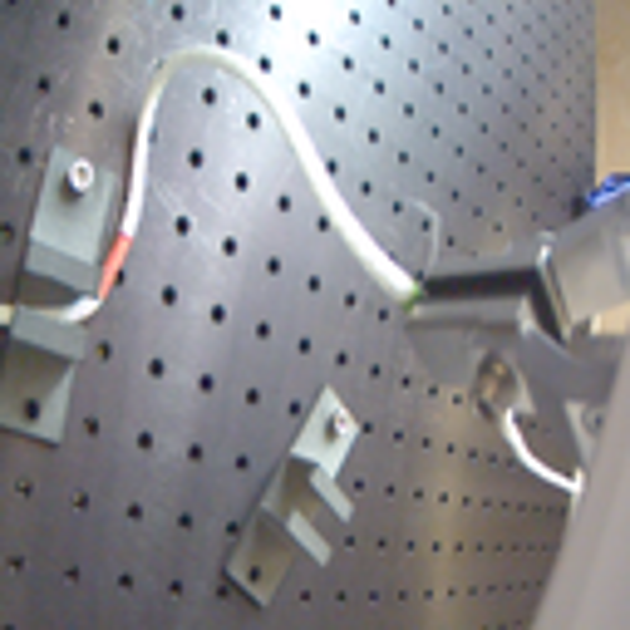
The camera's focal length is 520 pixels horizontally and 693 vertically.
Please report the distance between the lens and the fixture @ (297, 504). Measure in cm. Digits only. 25
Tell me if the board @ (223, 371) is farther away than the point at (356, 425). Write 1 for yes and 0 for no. 0
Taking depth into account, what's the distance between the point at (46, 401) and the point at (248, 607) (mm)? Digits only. 127
